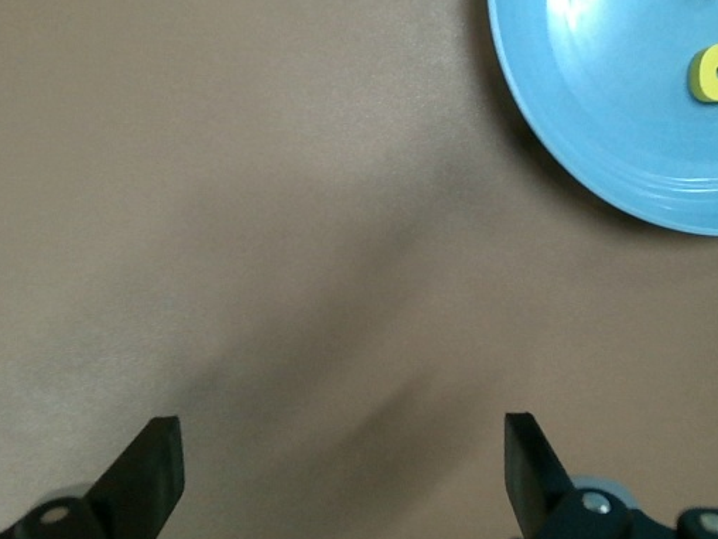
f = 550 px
Figure out whether the blue plate at pixel x=601, y=23 lies left or right of the hand.
Right.
How far in the gripper's pointing direction does the blue plate at pixel x=601, y=23 lie beyond the fingertips? I need it in m.
0.076 meters.
Which way, up or down in the wrist camera picture, should the jaws move so they point straight at the blue plate at pixel x=601, y=23?
Up.
